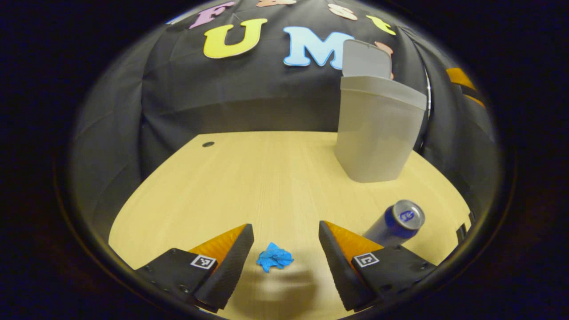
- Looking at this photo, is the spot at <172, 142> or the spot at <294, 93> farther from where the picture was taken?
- the spot at <172, 142>
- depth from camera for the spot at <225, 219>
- approximately 24.4cm
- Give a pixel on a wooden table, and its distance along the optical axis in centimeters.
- <249, 177>, 36.7cm
